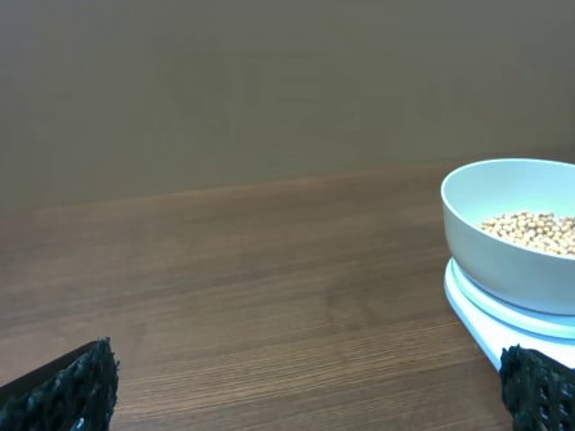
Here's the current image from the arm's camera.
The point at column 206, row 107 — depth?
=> 56.9 cm
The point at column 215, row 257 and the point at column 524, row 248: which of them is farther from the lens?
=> the point at column 215, row 257
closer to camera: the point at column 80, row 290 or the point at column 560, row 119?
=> the point at column 80, row 290
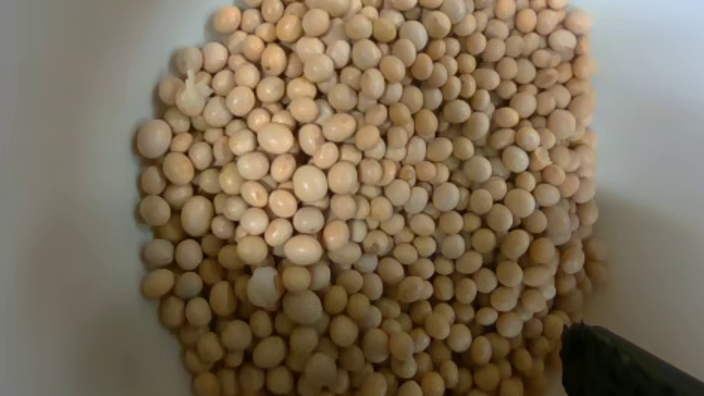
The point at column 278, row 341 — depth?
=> 11.0 cm
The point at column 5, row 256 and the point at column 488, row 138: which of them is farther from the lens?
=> the point at column 488, row 138
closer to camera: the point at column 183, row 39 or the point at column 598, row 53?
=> the point at column 183, row 39
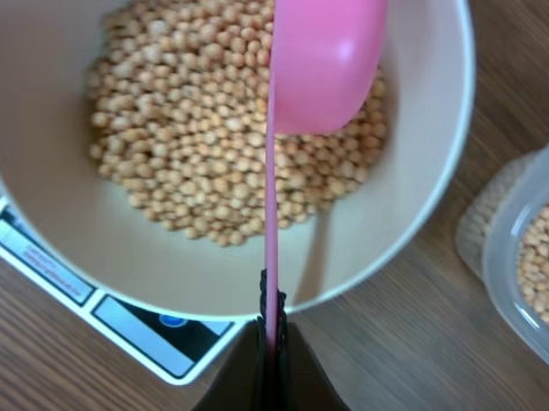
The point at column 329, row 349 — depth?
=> 24.1 cm
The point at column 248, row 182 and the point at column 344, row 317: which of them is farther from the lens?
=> the point at column 344, row 317
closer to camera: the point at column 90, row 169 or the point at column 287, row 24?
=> the point at column 287, row 24
